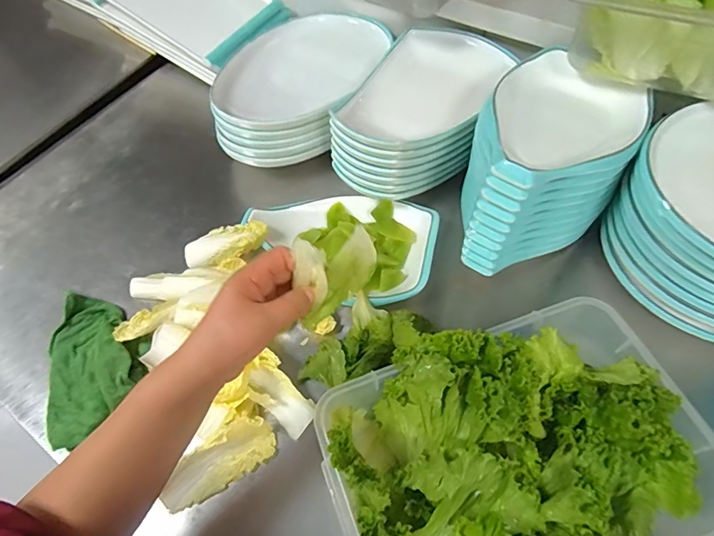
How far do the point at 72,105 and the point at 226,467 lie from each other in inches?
37.13

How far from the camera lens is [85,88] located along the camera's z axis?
102.3cm

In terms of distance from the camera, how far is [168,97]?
2.938 ft

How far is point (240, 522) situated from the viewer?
46.8 centimetres

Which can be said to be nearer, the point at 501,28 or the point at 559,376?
the point at 559,376

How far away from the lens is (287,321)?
0.341m

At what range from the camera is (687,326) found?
616 millimetres

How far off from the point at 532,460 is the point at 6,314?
67.0 centimetres

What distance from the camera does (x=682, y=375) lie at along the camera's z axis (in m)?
0.715

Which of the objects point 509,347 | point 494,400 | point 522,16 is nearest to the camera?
point 494,400

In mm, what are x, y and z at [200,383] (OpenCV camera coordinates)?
(-114, 84, 321)

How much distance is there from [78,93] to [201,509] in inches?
38.67

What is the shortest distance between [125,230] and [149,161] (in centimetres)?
16.3

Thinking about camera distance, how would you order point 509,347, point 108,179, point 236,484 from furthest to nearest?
1. point 108,179
2. point 236,484
3. point 509,347

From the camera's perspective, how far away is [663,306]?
61.4 cm

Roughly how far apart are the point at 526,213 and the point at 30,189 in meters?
0.758

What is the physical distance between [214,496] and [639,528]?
40.0 centimetres

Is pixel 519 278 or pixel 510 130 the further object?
pixel 519 278

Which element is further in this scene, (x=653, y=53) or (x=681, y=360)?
(x=681, y=360)

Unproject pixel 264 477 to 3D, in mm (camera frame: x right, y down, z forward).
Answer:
(-103, 230, 489)

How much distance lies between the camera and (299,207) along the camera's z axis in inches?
26.42

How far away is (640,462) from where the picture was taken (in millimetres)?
399

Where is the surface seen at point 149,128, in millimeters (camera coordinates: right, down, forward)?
(-390, -261, 831)
